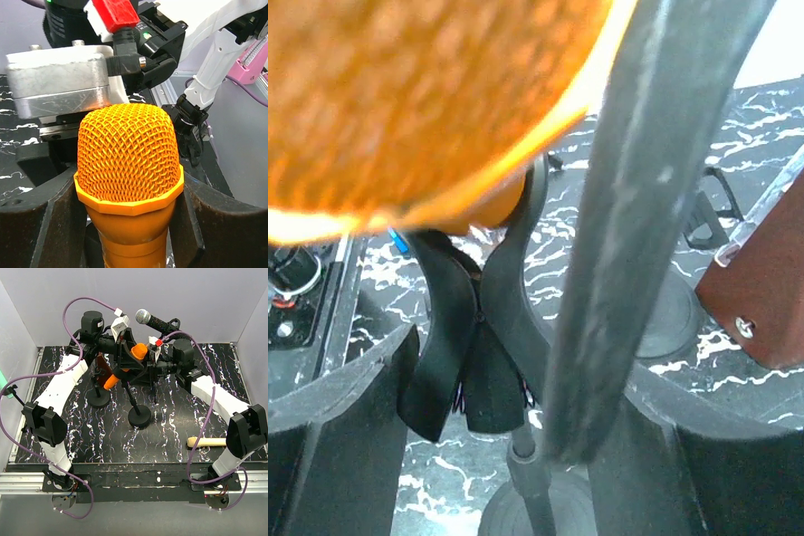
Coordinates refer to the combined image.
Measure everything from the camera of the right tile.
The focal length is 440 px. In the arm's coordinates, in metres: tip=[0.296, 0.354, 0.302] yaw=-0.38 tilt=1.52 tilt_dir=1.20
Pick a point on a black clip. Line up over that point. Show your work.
Black clip: pixel (489, 325)
Where the gripper would land: (558, 495)
Offset right in the image ≈ 0.005 m (measured parallel to the ground, though from here the point appears left of the landing spot)
Offset up in the image ≈ -0.017 m (measured parallel to the ground, though from here the point appears above the landing spot)
Image right, in the arm's axes = (cos(yaw), sin(yaw)) = (cos(-0.38), sin(-0.38)) = (0.929, -0.371)
Image up, in the arm's axes = (-sin(yaw), cos(yaw)) = (0.371, 0.929)
Move = offset right * image right + offset up * image up = 0.005 * (0.929, -0.371) + (-0.017) * (0.371, 0.929) = (-0.002, -0.018) m
New position = tip + move = (0.296, 0.354) + (-0.002, -0.018) = (0.294, 0.336) m
Distance to move = sqrt((-0.002)^2 + (-0.018)^2) = 0.018 m
Lined up to begin with (within 0.02 m)? 0.018 < 0.02, so yes
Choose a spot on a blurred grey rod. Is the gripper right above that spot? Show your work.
Blurred grey rod: pixel (633, 222)
Where the gripper would land: (558, 495)
Offset right in the image ≈ 0.032 m
Offset up in the image ≈ -0.048 m (measured parallel to the ground, though from here the point appears above the landing spot)
Image right, in the arm's axes = (cos(yaw), sin(yaw)) = (cos(-0.38), sin(-0.38)) = (0.929, -0.371)
Image up, in the arm's axes = (-sin(yaw), cos(yaw)) = (0.371, 0.929)
Move = offset right * image right + offset up * image up = 0.032 * (0.929, -0.371) + (-0.048) * (0.371, 0.929) = (0.012, -0.056) m
New position = tip + move = (0.296, 0.354) + (0.012, -0.056) = (0.308, 0.298) m
Distance to move = sqrt(0.012^2 + (-0.056)^2) = 0.057 m
Lined up (within 0.02 m)? 0.057 >= 0.02, so no
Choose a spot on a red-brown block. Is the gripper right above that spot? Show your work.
Red-brown block: pixel (800, 268)
Where the gripper would land: (558, 495)
Offset right in the image ≈ 0.198 m
Offset up in the image ≈ 0.120 m
Image right, in the arm's axes = (cos(yaw), sin(yaw)) = (cos(-0.38), sin(-0.38)) = (0.929, -0.371)
Image up, in the arm's axes = (-sin(yaw), cos(yaw)) = (0.371, 0.929)
Move = offset right * image right + offset up * image up = 0.198 * (0.929, -0.371) + 0.120 * (0.371, 0.929) = (0.228, 0.038) m
New position = tip + move = (0.296, 0.354) + (0.228, 0.038) = (0.524, 0.392) m
Distance to move = sqrt(0.228^2 + 0.038^2) = 0.231 m
Lined up (within 0.02 m)? 0.231 >= 0.02, so no
